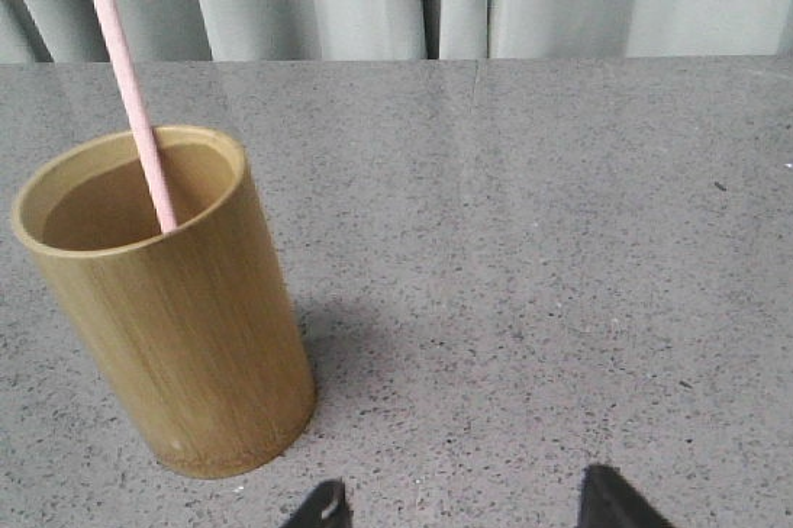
Quick question, how long is the yellow-brown bamboo holder at pixel (181, 312)?
Answer: 0.146 m.
For the yellow-brown bamboo holder at pixel (181, 312), is its width over 0.032 m?
Answer: Yes.
